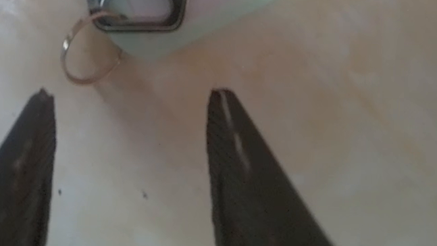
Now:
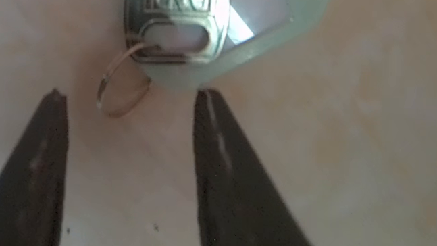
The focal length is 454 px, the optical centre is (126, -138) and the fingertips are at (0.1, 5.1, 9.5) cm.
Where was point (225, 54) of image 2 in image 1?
[192, 22]
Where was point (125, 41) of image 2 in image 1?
[88, 10]
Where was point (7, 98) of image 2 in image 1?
out of view
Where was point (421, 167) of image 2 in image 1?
out of view
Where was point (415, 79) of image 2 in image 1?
[417, 50]
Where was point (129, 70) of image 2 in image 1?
[96, 38]
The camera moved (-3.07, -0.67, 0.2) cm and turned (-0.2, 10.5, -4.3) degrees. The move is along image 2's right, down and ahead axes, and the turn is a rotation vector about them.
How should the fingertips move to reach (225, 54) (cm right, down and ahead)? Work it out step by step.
In image 1: (192, 22)
Lens distortion: small
Without the rotation = (192, 22) rotated by (0.2, -10.5, 4.3) degrees = (96, 20)
Shift in x = 96 - 225 = -129 px
Pixels from centre = 96 - 126 = -30 px
Depth = (focal length * move right - pixels from centre * move ahead) / shift = (454 * (-3.07) - (-30) * 0.2) / (-129) = (-1393.78 - (-6)) / (-129) = -1387.78 / (-129) = 10.8 cm
Right of the camera ~ 2.3 cm
Down from the camera ~ 4.2 cm
From the fingertips = (right, down, depth) - fingertips = (2.3, 4.2, 10.8) - (0.1, 5.1, 9.5) = (2.2, -0.9, 1.3) cm
Would the fingertips close on that exact spot? maybe
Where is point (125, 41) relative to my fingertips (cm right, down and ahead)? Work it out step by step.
In image 1: (88, 10)
Lens distortion: small
Without the rotation = (88, 10) rotated by (0.2, -10.5, 4.3) degrees = (-9, 7)
Shift in x = -9 - 125 = -134 px
Pixels from centre = -9 - 126 = -135 px
Depth = (focal length * move right - pixels from centre * move ahead) / shift = (454 * (-3.07) - (-135) * 0.2) / (-134) = (-1393.78 - (-27)) / (-134) = -1366.78 / (-134) = 10.2 cm
Right of the camera ~ 0.0 cm
Down from the camera ~ 3.7 cm
From the fingertips = (right, down, depth) - fingertips = (0.0, 3.7, 10.2) - (0.1, 5.1, 9.5) = (-0.1, -1.4, 0.7) cm
Would the fingertips close on that exact spot? maybe
